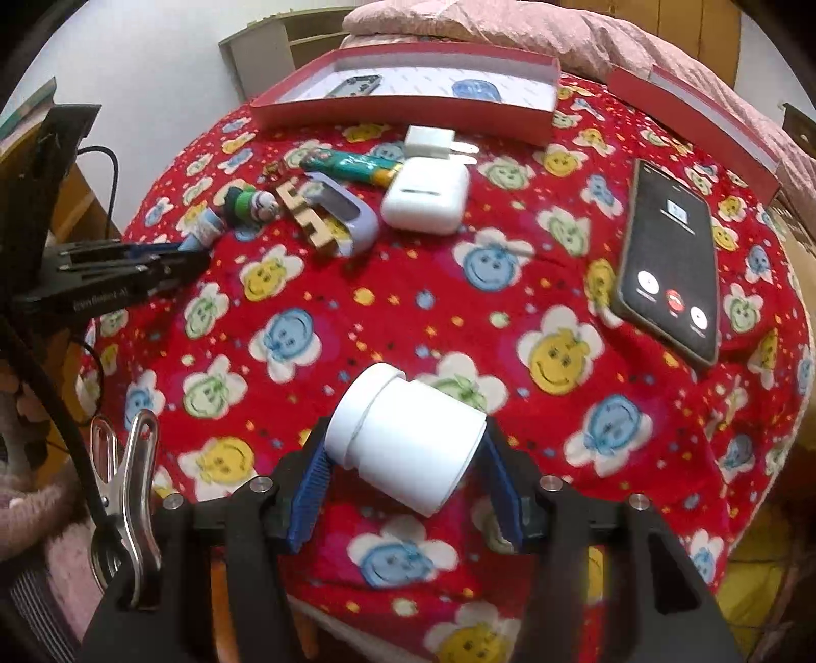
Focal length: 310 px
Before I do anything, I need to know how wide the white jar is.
4.4 centimetres
